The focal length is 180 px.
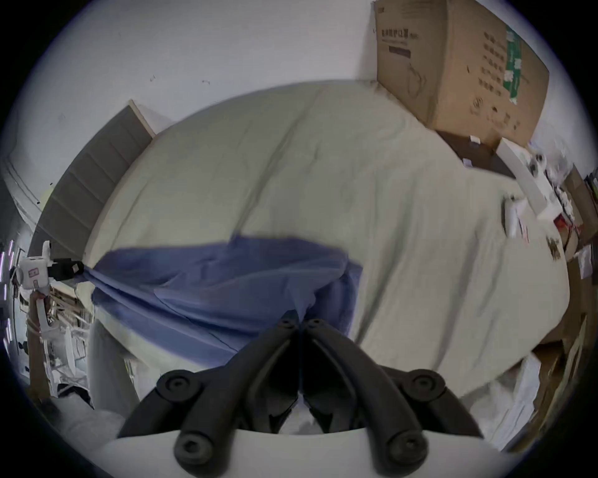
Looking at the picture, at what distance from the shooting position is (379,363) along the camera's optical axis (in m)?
0.155

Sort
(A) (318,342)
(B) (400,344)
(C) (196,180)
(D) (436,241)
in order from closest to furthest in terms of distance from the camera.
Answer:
(A) (318,342) → (B) (400,344) → (D) (436,241) → (C) (196,180)

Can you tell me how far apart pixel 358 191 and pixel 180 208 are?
36.7 cm

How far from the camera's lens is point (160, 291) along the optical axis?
218mm

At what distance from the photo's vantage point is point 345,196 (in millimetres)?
271

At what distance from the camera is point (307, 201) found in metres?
0.278

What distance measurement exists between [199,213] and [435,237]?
1.357 feet

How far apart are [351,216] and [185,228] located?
11.94 inches

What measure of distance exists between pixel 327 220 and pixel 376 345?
17.9 cm

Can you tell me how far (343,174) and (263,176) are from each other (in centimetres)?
15.1

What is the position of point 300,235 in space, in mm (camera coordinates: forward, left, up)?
(251, -2, 6)

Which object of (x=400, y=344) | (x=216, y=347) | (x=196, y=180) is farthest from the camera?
(x=196, y=180)

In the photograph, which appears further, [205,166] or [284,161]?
[205,166]

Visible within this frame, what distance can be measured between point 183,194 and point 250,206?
0.207m

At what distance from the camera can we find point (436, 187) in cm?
25.1

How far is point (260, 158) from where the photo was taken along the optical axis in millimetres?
358

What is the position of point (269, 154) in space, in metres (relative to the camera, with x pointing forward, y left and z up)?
(0.361, 0.065, 0.190)

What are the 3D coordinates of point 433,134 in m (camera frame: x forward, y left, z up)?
(0.332, -0.364, 0.284)

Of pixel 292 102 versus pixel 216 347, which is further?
pixel 292 102

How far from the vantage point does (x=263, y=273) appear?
0.232 meters

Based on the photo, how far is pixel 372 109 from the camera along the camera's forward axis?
421 millimetres

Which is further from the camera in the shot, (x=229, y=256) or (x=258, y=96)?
(x=258, y=96)

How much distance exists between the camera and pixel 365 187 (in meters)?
0.273
